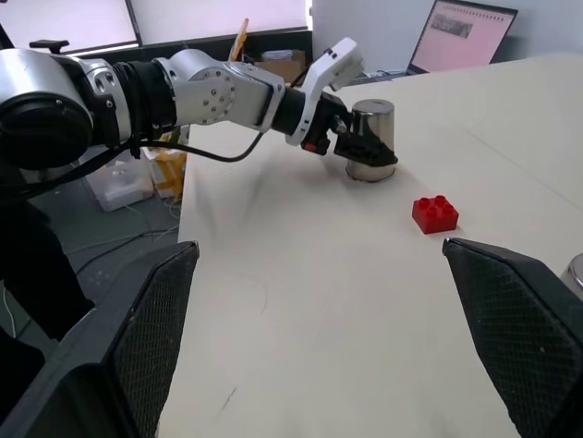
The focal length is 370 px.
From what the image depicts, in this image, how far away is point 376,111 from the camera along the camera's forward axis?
406 millimetres

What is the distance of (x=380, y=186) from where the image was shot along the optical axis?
0.422 meters

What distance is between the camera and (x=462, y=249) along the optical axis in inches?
3.76

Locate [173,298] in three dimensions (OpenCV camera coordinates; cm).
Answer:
(-2.7, 1.8, 8.2)

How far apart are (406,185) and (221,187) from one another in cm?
21.7

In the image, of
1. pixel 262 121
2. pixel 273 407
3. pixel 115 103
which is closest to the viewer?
pixel 273 407

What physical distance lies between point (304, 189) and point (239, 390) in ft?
0.791

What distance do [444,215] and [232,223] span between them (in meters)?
0.209

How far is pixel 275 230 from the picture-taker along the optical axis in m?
0.368

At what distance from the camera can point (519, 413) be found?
7.1cm

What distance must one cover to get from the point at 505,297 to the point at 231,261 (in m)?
0.281

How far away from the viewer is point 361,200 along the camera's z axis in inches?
15.76

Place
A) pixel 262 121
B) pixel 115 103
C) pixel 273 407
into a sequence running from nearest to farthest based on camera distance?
pixel 273 407
pixel 115 103
pixel 262 121

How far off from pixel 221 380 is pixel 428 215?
23.1 centimetres

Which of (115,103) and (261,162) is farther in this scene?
(261,162)

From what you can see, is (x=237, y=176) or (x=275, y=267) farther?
(x=237, y=176)

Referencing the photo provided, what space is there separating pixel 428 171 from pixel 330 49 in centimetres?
18.3

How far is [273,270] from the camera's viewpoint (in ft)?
1.060

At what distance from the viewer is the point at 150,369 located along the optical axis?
68mm

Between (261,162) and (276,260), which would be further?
(261,162)

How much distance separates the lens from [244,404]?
0.750 ft

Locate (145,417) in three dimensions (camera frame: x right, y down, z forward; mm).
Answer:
(-26, 36, 65)

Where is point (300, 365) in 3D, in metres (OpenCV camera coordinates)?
(0.006, 0.099, 0.247)
